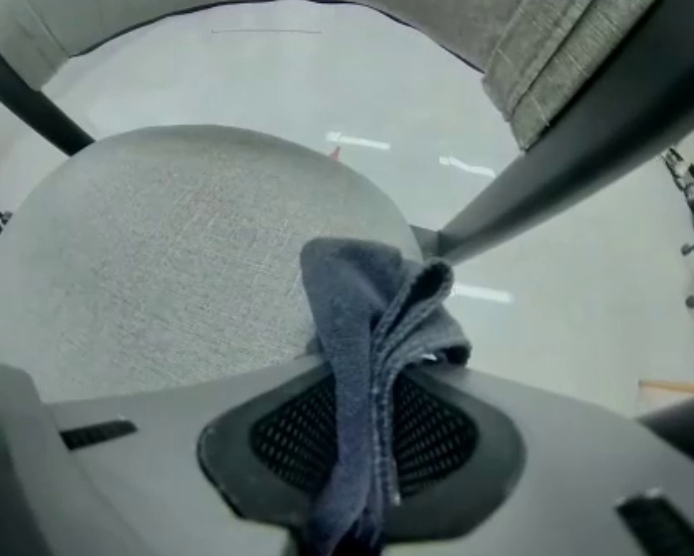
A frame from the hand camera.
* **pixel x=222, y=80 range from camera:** 97.2 centimeters
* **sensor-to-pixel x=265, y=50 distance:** 110.3 centimeters
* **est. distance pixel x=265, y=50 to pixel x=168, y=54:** 77.8 centimeters
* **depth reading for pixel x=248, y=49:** 111.2 centimeters
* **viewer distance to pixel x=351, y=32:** 122.2 centimeters
